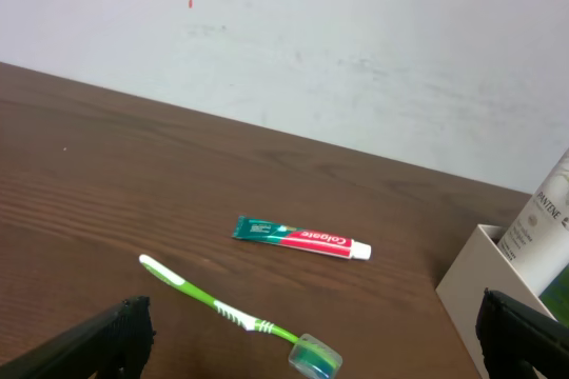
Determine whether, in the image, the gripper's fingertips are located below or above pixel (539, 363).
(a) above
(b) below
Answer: (a)
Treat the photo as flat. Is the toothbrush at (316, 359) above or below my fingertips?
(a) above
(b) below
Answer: (b)
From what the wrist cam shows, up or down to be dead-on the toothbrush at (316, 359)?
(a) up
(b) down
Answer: (b)
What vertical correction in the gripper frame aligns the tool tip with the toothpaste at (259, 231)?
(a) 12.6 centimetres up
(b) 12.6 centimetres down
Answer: (b)
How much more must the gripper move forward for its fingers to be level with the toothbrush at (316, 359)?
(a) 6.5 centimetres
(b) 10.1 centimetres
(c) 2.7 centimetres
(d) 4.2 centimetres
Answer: (b)
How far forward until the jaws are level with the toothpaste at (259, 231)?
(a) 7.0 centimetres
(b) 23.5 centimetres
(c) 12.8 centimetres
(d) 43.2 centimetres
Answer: (b)
